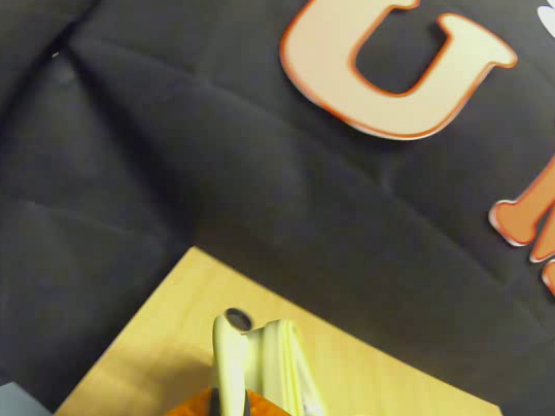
The camera depth at pixel (135, 193) is 638 mm.
Relative to the camera, pixel (359, 174) sits at a depth of 560 mm.
Depth-wise, pixel (5, 317) exceeds pixel (346, 40) by 123 mm.
